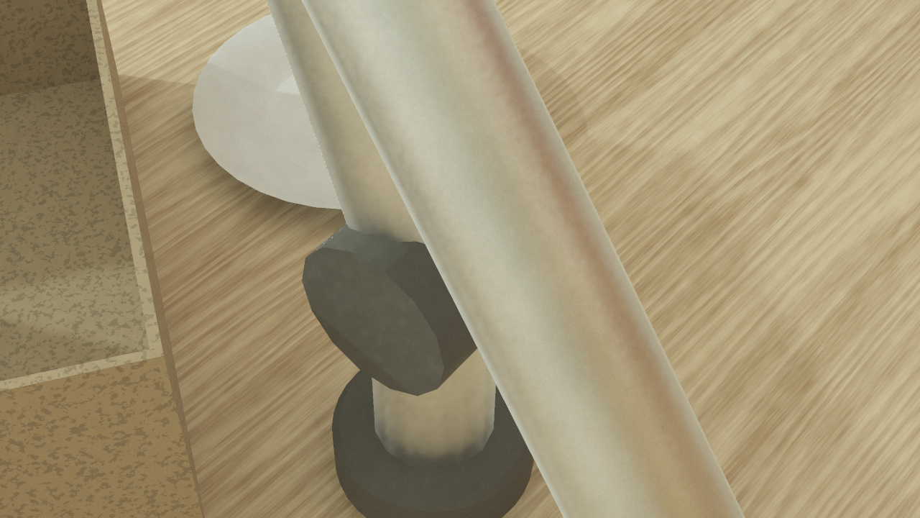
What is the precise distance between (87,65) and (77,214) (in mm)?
131

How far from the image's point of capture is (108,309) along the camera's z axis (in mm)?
789

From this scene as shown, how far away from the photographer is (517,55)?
18.86 inches

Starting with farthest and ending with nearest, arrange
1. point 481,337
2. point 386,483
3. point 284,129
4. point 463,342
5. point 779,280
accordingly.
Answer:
point 284,129 → point 779,280 → point 386,483 → point 463,342 → point 481,337

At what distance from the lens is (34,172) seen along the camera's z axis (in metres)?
0.866

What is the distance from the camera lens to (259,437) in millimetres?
732

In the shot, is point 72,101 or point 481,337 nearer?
point 481,337

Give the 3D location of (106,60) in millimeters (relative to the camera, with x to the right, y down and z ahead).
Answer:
(-179, -101, 682)

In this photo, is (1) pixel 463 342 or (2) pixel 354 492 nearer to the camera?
(1) pixel 463 342

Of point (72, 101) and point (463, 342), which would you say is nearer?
point (463, 342)

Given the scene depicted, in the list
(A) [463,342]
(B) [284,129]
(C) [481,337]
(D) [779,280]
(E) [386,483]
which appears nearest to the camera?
(C) [481,337]

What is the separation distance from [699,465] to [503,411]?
21.9cm

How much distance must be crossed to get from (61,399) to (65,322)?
0.236m

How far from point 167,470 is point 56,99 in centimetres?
39.2

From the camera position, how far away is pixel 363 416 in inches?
27.54

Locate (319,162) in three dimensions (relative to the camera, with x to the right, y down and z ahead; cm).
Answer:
(-9.1, -6.3, 87.4)

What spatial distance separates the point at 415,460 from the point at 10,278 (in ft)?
0.958

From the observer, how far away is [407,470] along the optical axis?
2.223 feet

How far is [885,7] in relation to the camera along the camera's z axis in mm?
1000

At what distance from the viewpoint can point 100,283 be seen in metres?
0.802

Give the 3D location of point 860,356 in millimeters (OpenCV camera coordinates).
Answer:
(231, 56, 775)

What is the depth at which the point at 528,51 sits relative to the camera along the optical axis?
960 mm

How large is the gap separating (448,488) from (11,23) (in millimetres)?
444
